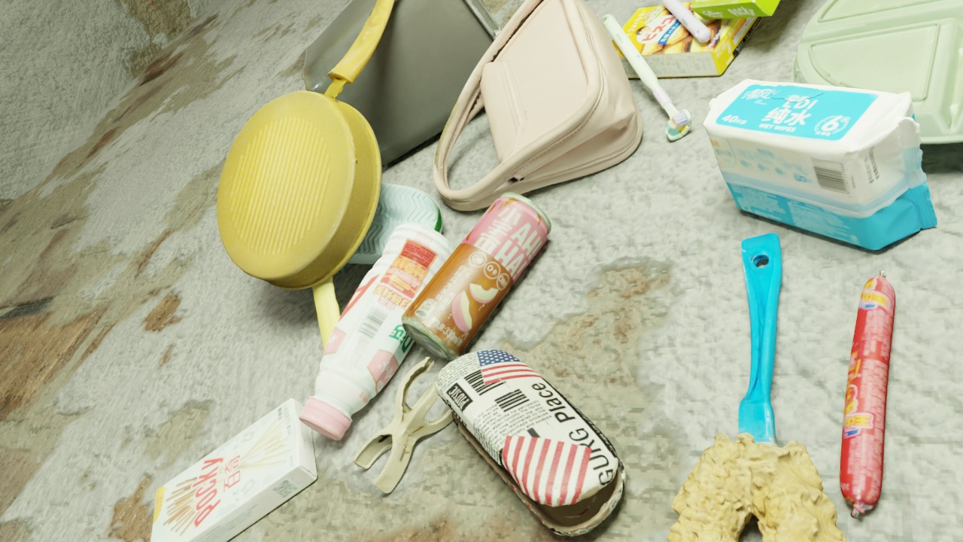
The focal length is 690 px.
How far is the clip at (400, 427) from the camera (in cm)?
52.0
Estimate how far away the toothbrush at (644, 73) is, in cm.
66.4
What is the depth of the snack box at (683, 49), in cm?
69.9
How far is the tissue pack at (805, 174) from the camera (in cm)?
45.4
